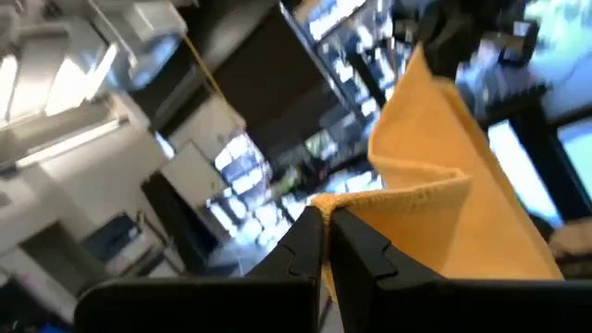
Q1. From pixel (562, 117), how far is pixel (126, 224) in centimeters?
A1. Best guess: 366 cm.

Q2. Pixel (276, 77) nearer to the lens than pixel (362, 253)?
A2. Nope.

Q3. the depth at pixel (562, 117) in centimeters?
A3. I'd estimate 83 cm.

Q4. what depth is pixel (307, 106) at
[centimeters]
A4. Close to 316 cm.

Q5. Quick one: depth of pixel (264, 35) in centimeters?
A5. Around 310 cm.

